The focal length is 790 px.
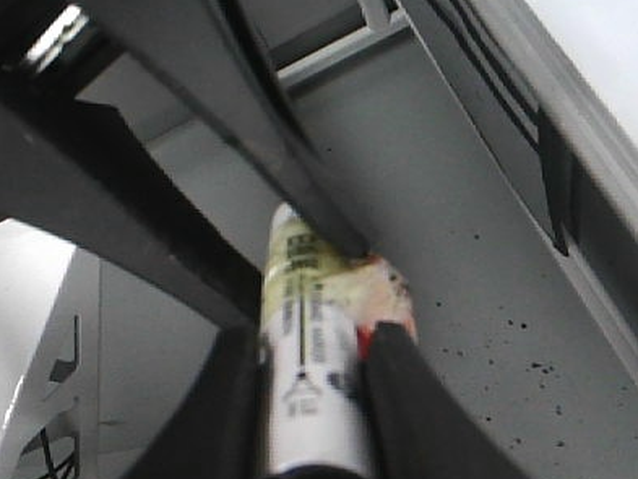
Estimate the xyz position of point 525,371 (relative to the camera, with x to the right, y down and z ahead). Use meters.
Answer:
(0.287, 0.182, 1.134)

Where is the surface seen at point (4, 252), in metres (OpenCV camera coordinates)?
(-0.191, 0.008, 0.484)

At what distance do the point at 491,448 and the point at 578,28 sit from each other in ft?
0.81

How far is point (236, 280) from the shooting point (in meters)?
0.17

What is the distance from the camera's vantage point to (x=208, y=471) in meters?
0.08

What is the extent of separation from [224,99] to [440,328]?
42.94 inches

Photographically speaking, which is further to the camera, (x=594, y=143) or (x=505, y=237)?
(x=505, y=237)

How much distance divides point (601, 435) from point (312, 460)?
3.523 feet

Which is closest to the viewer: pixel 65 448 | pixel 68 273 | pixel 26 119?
pixel 26 119

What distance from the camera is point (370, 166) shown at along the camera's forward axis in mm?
1338

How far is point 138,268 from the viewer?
158 mm

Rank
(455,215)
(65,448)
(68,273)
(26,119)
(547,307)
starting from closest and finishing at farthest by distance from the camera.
(26,119) → (68,273) → (65,448) → (547,307) → (455,215)

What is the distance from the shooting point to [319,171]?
0.469 feet

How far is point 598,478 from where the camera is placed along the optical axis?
1.05 m

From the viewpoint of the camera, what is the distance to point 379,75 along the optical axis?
140.4 cm

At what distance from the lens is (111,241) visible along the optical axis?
6.17 inches

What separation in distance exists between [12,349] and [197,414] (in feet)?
1.44

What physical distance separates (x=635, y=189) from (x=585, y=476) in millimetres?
877

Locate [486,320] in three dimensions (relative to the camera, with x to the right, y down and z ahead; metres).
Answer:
(0.244, 0.117, 1.179)

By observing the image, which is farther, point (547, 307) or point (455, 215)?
point (455, 215)

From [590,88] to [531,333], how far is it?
90.0 cm

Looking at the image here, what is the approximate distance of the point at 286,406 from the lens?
9.7cm

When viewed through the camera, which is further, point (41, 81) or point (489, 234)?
point (489, 234)
